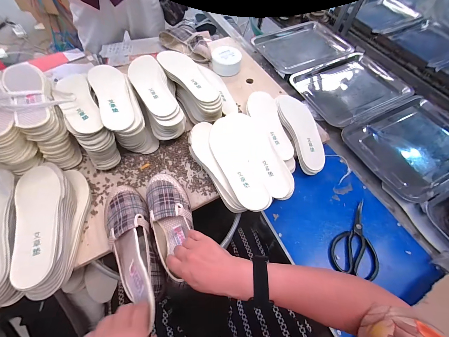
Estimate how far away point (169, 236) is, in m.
0.389
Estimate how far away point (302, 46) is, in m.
0.842
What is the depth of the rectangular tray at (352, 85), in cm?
72.5
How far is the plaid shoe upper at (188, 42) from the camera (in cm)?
77.2
